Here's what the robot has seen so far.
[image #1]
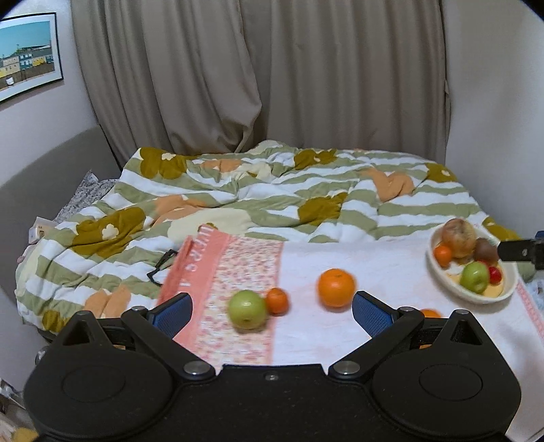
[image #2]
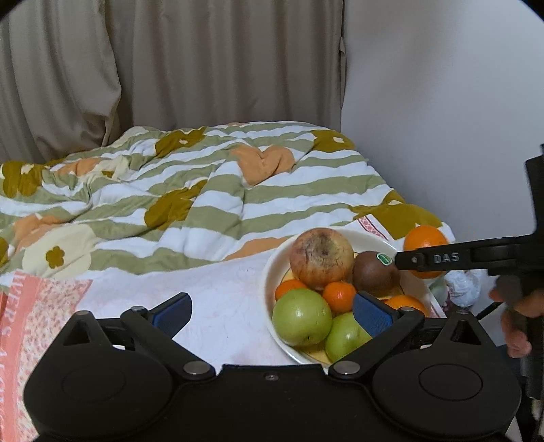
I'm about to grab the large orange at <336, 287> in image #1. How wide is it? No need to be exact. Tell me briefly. 6 centimetres, roughly.
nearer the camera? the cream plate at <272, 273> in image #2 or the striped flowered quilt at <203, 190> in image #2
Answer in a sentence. It looks like the cream plate is nearer.
